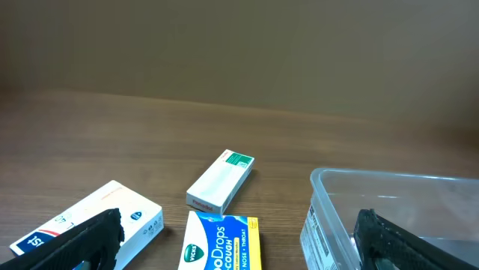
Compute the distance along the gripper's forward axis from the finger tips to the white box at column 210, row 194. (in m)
0.171 m

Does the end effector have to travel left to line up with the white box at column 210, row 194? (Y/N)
Y

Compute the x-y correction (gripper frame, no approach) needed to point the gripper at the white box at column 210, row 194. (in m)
0.037 m to the left, then 0.129 m down

